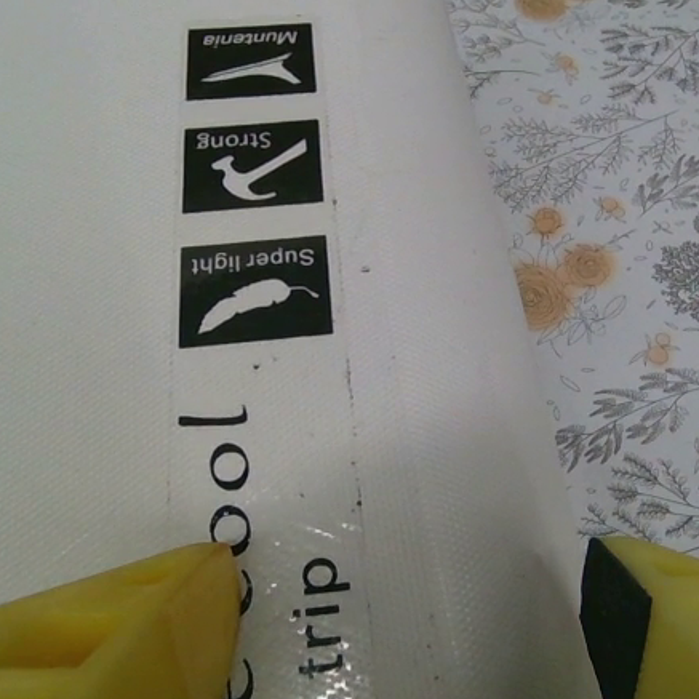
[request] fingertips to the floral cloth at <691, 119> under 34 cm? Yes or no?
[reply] No.
